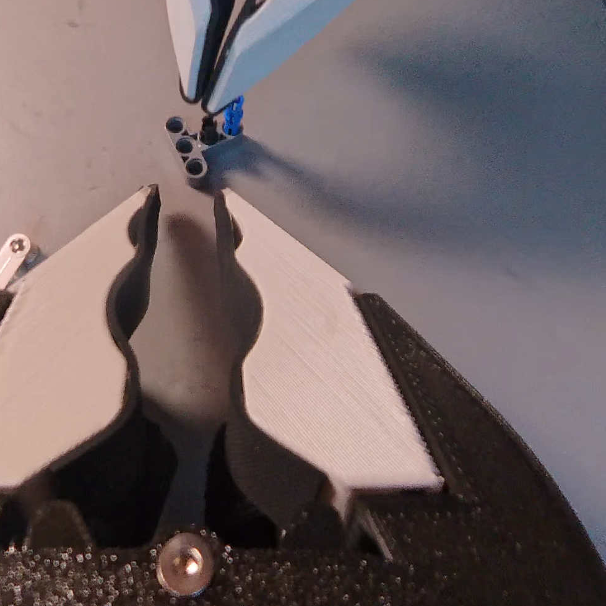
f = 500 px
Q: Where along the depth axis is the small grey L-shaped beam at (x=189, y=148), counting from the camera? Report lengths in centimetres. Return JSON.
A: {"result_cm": 15.2}
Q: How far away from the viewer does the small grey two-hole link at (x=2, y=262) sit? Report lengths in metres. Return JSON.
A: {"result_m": 0.130}
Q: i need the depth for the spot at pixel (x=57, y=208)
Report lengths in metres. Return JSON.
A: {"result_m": 0.143}
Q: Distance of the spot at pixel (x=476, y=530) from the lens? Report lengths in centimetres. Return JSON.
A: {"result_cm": 6.8}
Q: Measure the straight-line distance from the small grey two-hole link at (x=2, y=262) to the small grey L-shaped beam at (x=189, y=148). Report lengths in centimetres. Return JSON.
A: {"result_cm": 6.8}
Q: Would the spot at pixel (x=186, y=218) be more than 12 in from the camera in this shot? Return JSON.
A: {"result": false}
